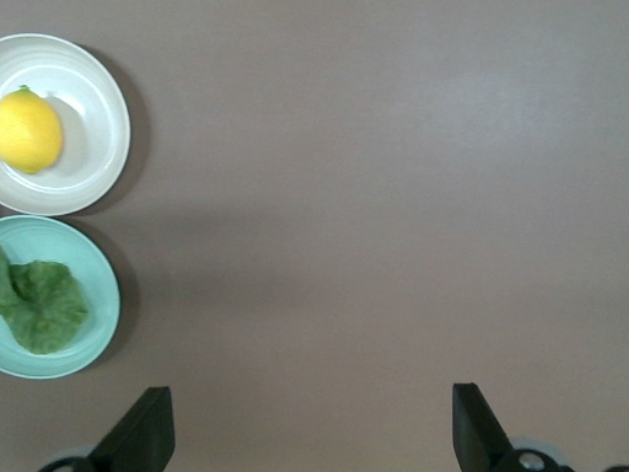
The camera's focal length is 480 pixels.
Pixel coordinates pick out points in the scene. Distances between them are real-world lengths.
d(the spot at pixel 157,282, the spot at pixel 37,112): 8.8 in
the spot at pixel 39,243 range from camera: 22.4 in
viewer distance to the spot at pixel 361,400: 23.7 in
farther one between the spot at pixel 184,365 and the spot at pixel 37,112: the spot at pixel 184,365
